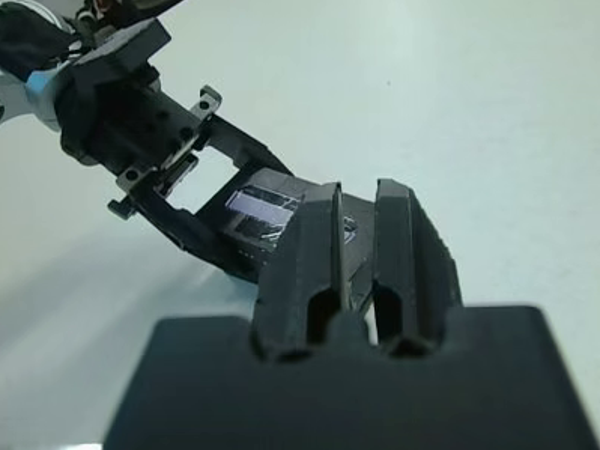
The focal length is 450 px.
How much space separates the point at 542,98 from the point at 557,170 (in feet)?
0.270

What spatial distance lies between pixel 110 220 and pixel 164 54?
1.253ft

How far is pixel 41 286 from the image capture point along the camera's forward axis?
0.372 m

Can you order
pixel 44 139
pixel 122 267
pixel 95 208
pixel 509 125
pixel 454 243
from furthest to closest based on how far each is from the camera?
1. pixel 44 139
2. pixel 95 208
3. pixel 122 267
4. pixel 509 125
5. pixel 454 243

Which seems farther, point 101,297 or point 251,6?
point 251,6

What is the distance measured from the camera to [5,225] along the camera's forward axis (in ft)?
1.534

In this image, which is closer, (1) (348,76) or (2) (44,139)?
(1) (348,76)

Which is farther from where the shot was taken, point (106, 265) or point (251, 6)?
point (251, 6)

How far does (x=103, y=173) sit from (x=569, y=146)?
1.382 ft

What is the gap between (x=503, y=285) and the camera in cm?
21.9

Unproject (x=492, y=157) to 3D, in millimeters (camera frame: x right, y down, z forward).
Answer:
(129, -46, 286)

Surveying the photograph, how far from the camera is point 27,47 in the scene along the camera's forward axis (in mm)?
262

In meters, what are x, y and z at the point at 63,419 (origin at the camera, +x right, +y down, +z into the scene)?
(-0.130, 0.108, 0.269)

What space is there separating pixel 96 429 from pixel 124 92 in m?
0.181

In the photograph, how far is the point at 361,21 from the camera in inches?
20.84

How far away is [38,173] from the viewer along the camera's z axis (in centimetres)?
52.9

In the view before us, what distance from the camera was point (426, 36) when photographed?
1.448 ft

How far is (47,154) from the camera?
562 mm

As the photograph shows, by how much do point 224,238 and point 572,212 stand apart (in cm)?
19.6

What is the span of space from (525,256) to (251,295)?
16.0 centimetres

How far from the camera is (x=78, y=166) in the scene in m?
0.505

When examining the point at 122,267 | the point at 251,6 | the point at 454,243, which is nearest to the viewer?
the point at 454,243

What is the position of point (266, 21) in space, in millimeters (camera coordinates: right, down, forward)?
(-47, -292, 644)
